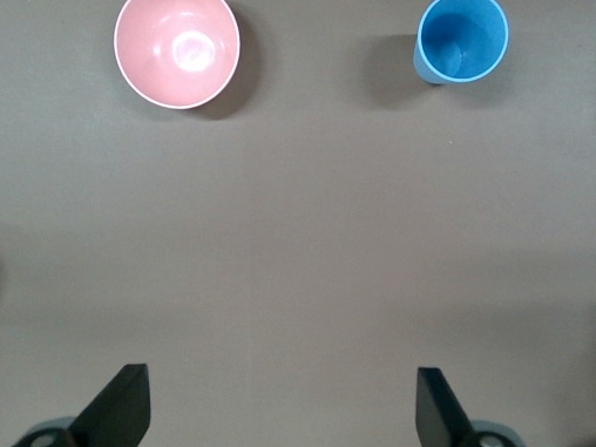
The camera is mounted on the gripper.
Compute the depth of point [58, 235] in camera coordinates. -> 58.0 centimetres
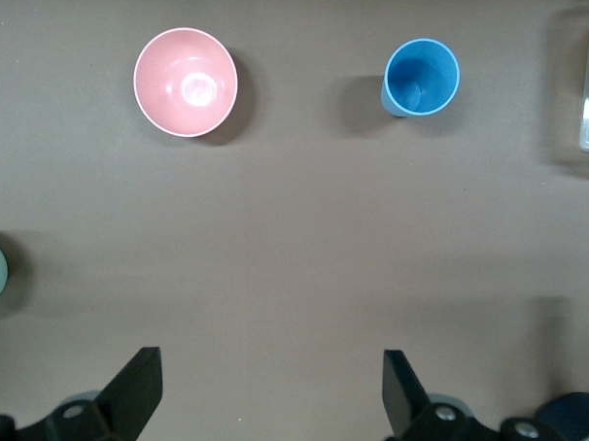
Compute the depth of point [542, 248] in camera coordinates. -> 53.5 centimetres
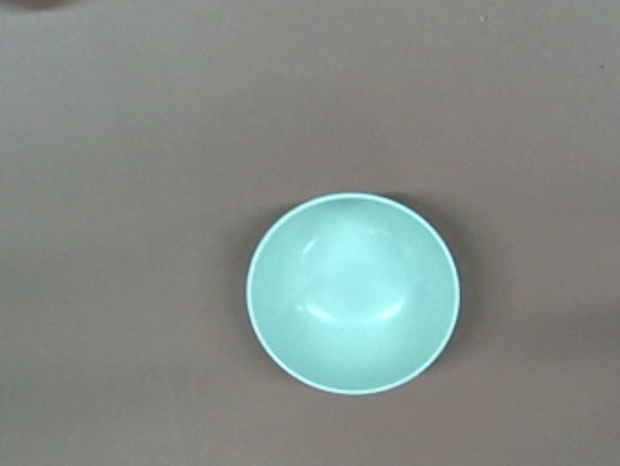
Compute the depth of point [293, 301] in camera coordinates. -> 50.0 centimetres
